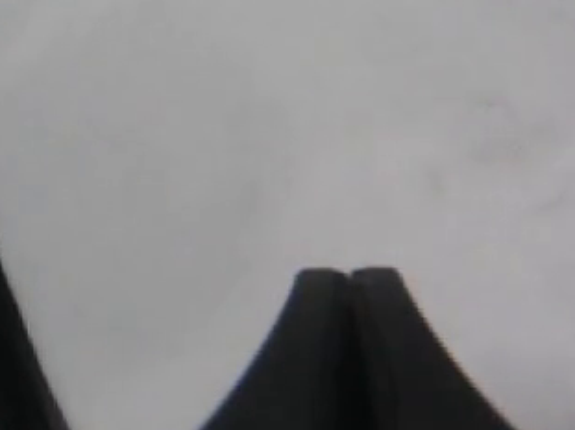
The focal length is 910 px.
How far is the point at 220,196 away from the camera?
0.229 m

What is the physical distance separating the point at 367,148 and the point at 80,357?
0.288 ft

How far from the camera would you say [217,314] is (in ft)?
0.729

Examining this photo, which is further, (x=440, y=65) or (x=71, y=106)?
(x=71, y=106)

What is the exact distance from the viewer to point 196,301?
225 millimetres

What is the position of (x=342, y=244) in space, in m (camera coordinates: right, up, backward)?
(0.013, -0.007, -0.213)

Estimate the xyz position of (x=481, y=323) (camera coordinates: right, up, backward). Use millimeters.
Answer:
(41, -23, -196)

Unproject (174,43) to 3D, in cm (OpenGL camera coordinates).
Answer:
(-3.1, 4.7, -24.7)

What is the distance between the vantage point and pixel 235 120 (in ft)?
0.764

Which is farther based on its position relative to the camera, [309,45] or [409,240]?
[309,45]

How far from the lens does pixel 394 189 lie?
0.211 meters

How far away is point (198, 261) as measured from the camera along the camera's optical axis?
228 mm

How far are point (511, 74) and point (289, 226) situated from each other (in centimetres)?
6.4

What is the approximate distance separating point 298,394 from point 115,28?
18.9cm

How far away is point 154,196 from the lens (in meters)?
0.237

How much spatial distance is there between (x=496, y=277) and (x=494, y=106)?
3.9 cm

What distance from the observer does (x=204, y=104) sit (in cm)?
23.8

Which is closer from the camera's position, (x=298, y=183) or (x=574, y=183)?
(x=574, y=183)

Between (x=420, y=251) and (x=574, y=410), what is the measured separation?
45mm

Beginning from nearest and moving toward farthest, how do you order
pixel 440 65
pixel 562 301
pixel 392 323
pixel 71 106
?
1. pixel 392 323
2. pixel 562 301
3. pixel 440 65
4. pixel 71 106

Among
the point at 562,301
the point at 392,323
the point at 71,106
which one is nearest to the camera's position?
the point at 392,323

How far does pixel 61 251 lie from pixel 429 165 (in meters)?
0.101

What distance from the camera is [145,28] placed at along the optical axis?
25.2cm
